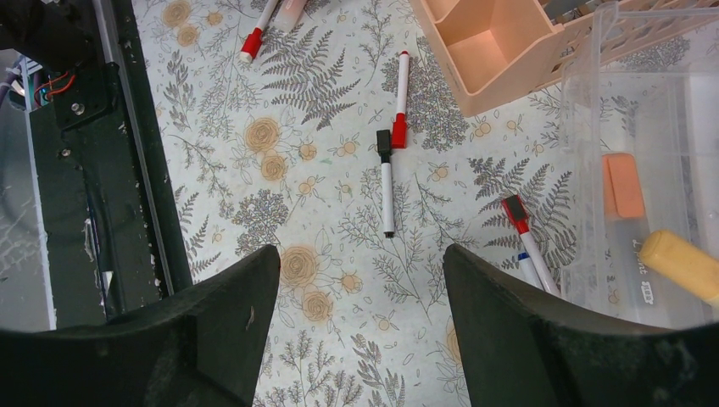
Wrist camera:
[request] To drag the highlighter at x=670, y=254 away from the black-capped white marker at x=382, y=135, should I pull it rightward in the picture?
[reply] yes
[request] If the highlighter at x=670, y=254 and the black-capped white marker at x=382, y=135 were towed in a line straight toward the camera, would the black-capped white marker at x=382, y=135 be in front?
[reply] no
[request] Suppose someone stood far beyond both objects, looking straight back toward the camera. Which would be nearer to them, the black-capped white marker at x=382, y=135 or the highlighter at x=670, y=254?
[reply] the black-capped white marker
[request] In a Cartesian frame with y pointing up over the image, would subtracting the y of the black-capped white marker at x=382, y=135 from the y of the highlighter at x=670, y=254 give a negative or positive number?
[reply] negative
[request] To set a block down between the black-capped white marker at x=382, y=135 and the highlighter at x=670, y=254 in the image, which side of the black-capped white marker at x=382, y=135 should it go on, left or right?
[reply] right
